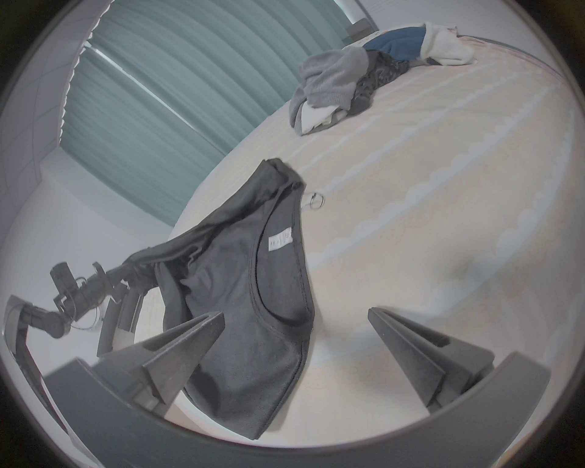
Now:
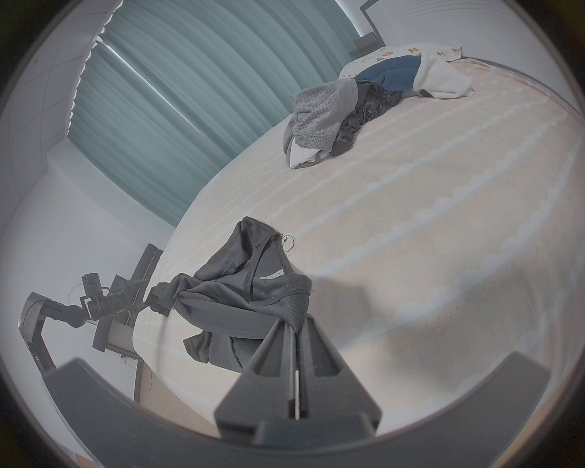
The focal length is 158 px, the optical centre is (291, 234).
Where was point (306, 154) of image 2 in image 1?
[321, 115]
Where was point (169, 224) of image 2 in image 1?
[167, 224]
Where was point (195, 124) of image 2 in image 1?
[189, 120]
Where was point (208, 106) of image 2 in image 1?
[202, 100]
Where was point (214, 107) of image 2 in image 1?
[208, 102]
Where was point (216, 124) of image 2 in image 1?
[211, 119]
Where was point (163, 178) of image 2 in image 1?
[159, 179]
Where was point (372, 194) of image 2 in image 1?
[414, 135]
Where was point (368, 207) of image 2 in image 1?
[415, 146]
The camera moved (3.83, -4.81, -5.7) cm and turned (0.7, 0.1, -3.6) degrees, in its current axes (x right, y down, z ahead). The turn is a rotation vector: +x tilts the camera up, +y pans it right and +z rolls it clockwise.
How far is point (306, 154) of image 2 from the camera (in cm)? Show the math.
Match in image 1: (321, 115)
Lens distortion: too large to triangulate
Estimated depth ≈ 30.4 cm
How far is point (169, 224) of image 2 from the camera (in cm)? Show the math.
Match in image 1: (167, 224)
Lens distortion: too large to triangulate
Estimated depth ≈ 222.8 cm
